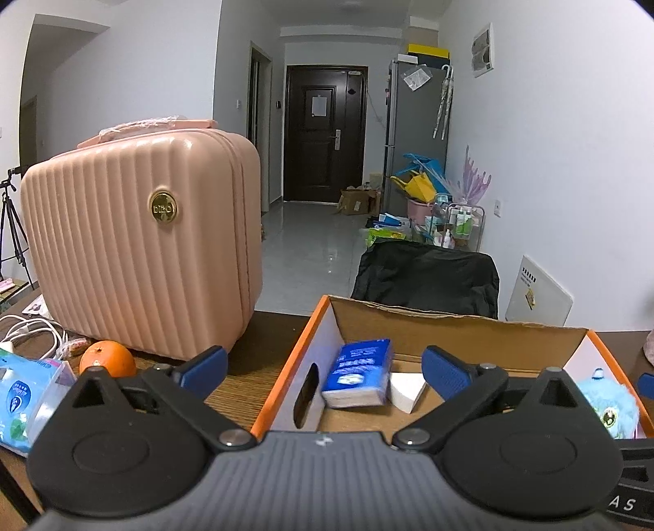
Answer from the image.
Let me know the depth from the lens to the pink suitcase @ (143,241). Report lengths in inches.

9.2 in.

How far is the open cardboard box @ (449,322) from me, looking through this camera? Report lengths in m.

That's 0.301 m.

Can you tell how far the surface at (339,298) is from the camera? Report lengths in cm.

Roughly 32.0 cm from the viewpoint.

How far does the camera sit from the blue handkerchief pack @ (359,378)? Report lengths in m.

Depth: 0.259 m.

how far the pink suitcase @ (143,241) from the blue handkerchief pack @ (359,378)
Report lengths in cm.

It's about 22.7 cm.

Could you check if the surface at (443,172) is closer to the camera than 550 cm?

Yes

